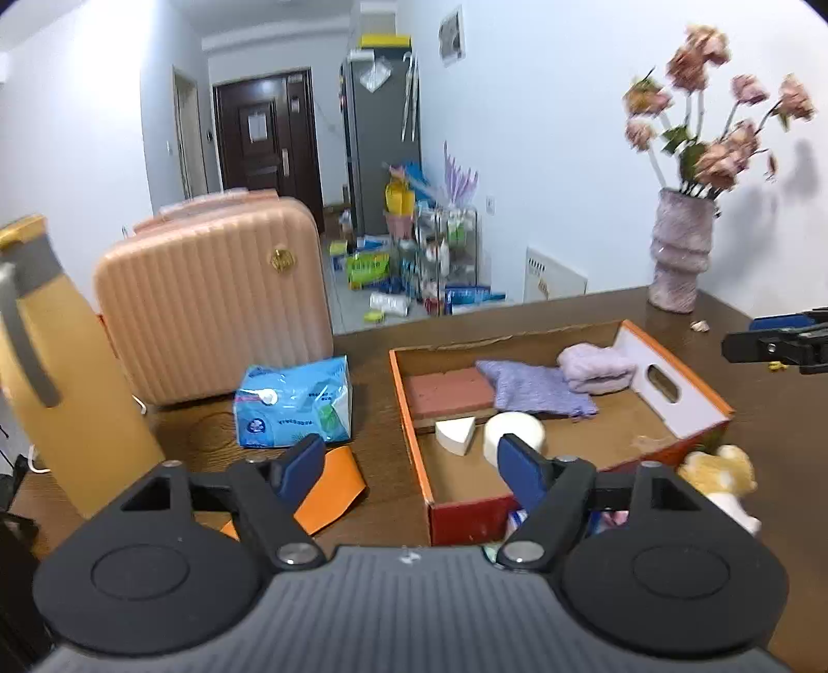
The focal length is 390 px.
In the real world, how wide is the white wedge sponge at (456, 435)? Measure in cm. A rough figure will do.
4 cm
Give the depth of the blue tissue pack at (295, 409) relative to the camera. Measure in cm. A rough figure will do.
40 cm
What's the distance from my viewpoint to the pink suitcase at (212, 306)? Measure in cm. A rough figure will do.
42 cm
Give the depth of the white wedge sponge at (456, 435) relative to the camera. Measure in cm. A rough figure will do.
39 cm
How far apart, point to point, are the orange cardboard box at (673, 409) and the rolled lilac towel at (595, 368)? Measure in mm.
114 mm
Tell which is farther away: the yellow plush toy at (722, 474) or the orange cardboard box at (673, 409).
the orange cardboard box
